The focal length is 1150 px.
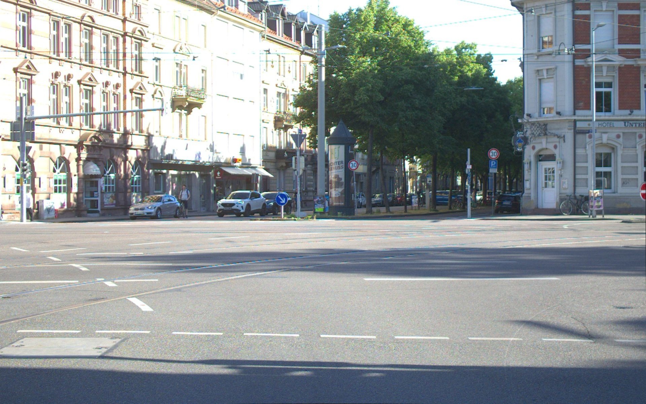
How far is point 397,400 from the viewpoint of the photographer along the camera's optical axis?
7.99 m

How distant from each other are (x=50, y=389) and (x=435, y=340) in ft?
13.3

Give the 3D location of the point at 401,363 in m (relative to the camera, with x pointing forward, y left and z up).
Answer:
(9.40, -0.66, -1.34)

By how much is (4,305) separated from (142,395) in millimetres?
5803

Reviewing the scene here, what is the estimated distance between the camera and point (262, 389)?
8.28 metres

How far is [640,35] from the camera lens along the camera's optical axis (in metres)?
57.4

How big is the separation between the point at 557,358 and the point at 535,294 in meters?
5.21

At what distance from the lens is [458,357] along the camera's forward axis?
32.6 feet

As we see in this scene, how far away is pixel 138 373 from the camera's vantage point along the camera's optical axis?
343 inches

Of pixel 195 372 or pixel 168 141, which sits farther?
pixel 168 141

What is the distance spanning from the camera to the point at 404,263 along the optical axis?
65.3 feet

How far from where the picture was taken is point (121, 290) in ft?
49.0

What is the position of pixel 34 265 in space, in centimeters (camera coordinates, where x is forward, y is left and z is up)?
(1927, 479, -113)

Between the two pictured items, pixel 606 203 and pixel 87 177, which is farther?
pixel 87 177

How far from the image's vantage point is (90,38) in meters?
68.0

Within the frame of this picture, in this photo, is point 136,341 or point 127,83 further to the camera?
point 127,83

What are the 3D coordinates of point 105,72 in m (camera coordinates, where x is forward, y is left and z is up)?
(69.84, 13.04, 7.57)

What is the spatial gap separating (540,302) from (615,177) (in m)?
45.3

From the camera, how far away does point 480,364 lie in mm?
9515

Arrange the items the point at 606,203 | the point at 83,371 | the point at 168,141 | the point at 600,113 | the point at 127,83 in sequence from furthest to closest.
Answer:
the point at 168,141, the point at 127,83, the point at 600,113, the point at 606,203, the point at 83,371

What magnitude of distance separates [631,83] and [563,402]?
2040 inches

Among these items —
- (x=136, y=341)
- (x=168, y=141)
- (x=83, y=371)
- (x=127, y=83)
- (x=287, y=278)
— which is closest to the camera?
(x=83, y=371)

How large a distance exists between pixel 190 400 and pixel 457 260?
13309 millimetres
